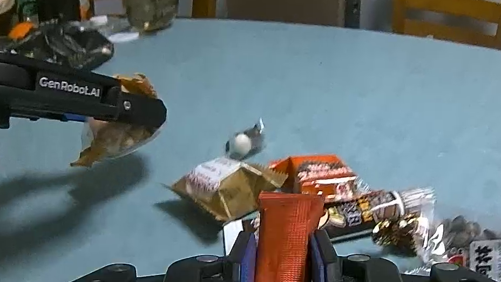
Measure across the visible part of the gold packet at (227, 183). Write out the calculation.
Physical span ≈ 3.9 cm
Opposite edges: (208, 213), (242, 161)
Span in the image = √((242 − 208)² + (213 − 161)²) = 62 px
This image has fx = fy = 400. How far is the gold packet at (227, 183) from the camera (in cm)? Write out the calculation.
Depth = focal length × physical span / span in the image = 400 × 3.9 / 62 = 25.2 cm
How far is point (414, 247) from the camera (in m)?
0.217
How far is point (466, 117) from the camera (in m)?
0.379
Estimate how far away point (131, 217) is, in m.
0.254
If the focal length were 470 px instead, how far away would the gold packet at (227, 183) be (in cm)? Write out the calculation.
Depth = focal length × physical span / span in the image = 470 × 3.9 / 62 = 29.6 cm
